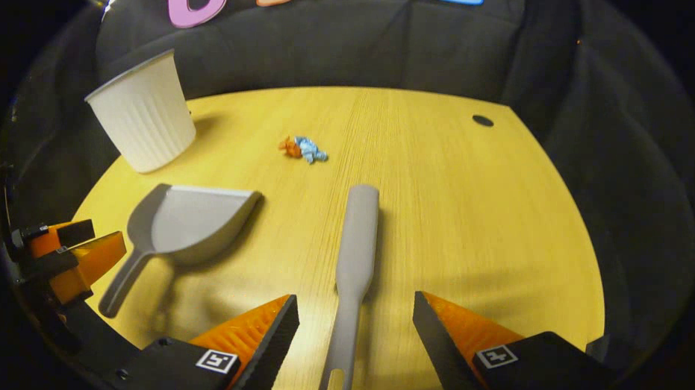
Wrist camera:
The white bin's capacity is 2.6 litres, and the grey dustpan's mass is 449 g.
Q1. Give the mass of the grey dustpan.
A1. 449 g

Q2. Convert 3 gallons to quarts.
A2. 12 quarts

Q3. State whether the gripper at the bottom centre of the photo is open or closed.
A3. Open

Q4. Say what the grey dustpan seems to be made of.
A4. Plastic

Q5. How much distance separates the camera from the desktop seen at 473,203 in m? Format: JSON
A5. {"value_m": 0.299}

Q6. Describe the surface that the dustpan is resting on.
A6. A yellow, wood-look tabletop

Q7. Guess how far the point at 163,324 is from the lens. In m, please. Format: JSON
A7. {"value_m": 0.176}

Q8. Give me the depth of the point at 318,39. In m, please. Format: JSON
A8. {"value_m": 0.493}

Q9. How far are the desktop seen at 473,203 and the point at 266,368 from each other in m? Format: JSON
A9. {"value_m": 0.311}

